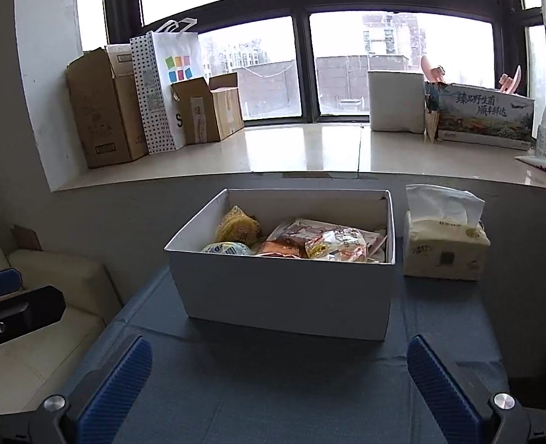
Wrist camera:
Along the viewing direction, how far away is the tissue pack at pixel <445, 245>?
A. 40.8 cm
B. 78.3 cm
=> A
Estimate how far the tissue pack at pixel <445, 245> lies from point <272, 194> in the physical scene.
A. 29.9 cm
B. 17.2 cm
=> A
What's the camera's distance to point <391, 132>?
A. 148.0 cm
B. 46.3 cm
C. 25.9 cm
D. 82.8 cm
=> D
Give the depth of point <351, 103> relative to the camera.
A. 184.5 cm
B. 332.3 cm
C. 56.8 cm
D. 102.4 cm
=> D
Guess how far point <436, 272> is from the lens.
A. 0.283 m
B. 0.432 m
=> B
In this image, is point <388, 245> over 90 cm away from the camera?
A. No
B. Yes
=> A
